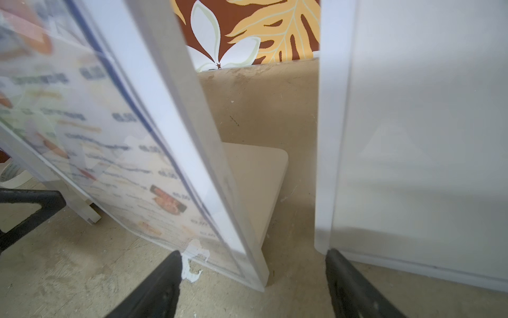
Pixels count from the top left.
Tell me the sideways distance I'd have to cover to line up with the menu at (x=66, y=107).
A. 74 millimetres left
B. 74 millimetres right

A.

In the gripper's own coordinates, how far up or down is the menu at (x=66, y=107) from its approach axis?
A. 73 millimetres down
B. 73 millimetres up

B.

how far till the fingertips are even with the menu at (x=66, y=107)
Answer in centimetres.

0.7 centimetres

